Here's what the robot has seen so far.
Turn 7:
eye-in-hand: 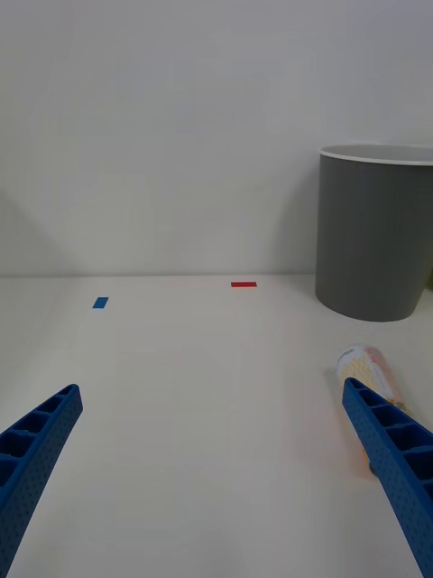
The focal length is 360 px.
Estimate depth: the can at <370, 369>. 357 millimetres from the camera.
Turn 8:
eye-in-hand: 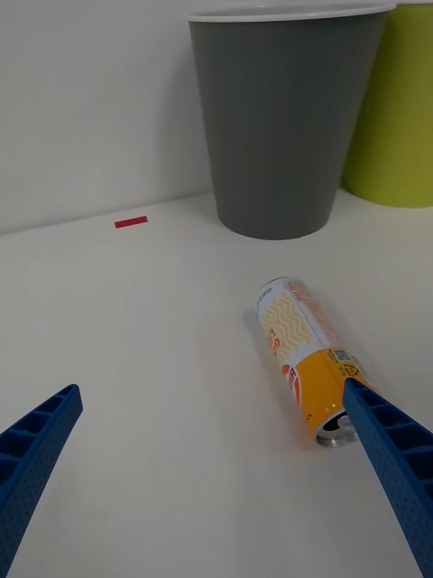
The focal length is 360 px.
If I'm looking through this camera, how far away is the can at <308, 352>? 252 millimetres from the camera.
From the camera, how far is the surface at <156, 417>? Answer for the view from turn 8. About 272 millimetres.
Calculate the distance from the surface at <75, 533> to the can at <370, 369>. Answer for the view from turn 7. Just about 298 millimetres.
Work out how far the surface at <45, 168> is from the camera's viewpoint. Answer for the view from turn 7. Looks like 579 millimetres.
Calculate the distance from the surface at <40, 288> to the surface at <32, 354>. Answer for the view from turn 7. Somewhere around 211 millimetres.
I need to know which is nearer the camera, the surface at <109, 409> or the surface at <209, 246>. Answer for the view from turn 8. That would be the surface at <109, 409>.
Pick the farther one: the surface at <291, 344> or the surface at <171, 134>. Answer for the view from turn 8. Probably the surface at <171, 134>.
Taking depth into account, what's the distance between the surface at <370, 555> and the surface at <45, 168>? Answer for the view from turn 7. The distance is about 641 millimetres.
